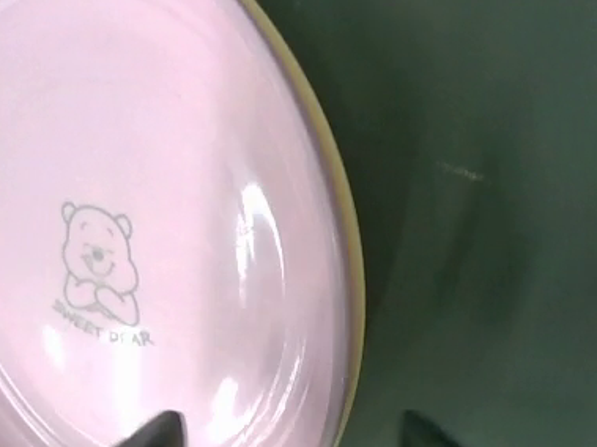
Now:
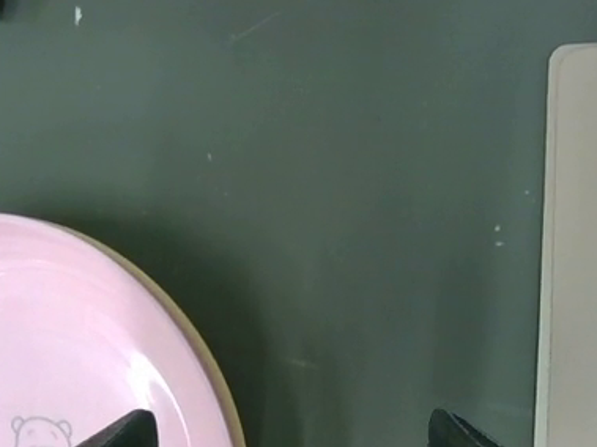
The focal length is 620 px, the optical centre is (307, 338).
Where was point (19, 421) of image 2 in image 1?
[70, 207]
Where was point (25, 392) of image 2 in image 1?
[80, 171]
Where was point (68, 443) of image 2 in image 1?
[128, 248]
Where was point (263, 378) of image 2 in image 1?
[408, 197]
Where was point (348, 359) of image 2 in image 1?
[553, 186]
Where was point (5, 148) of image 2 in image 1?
out of view
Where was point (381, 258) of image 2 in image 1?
out of view
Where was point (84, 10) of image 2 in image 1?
out of view
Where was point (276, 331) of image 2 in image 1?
[442, 123]
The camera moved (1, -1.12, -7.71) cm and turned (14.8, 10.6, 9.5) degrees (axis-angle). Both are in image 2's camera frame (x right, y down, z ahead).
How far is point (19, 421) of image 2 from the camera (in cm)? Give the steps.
In image 1: (70, 207)
Lens distortion: small
Corrected for the turn = (70, 207) rotated by (-14.8, -10.6, -9.5) degrees = (-76, 418)
Disparity in x = -76 − 19 = -95 px
Pixels from centre = -76 − 307 = -383 px
Depth = (focal length × move right − pixels from centre × move ahead) ÷ disparity = (620 × 1 − (-383) × (-7.71)) ÷ (-95) = (620 − 2952.93) ÷ (-95) = -2332.93 ÷ (-95) = 24.6 cm
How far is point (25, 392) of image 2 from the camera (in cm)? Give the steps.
In image 1: (80, 171)
Lens distortion: small
Corrected for the turn = (80, 171) rotated by (-14.8, -10.6, -9.5) degrees = (-66, 379)
Disparity in x = -66 − 25 = -91 px
Pixels from centre = -66 − 307 = -373 px
Depth = (focal length × move right − pixels from centre × move ahead) ÷ disparity = (620 × 1 − (-373) × (-7.71)) ÷ (-91) = (620 − 2875.83) ÷ (-91) = -2255.83 ÷ (-91) = 24.8 cm
